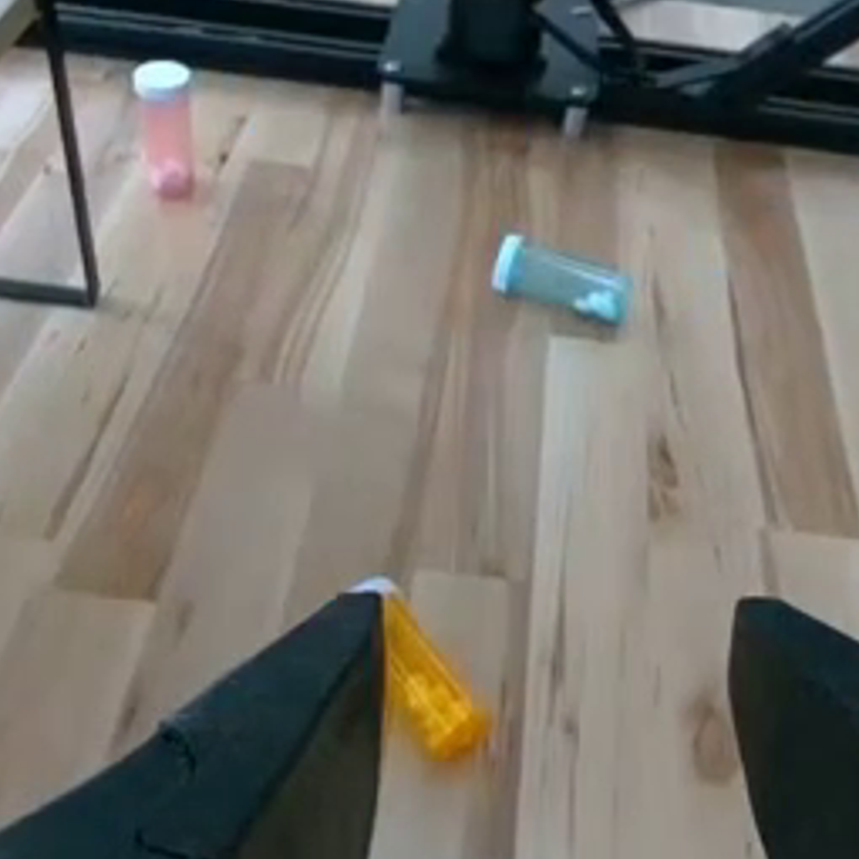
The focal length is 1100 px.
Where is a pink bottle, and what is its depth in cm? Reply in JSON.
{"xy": [160, 79], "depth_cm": 51.0}
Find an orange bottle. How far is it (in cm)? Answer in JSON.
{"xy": [429, 698], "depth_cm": 35.0}
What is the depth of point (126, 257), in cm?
50.8
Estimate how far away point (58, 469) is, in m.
0.42
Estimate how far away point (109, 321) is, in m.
0.48
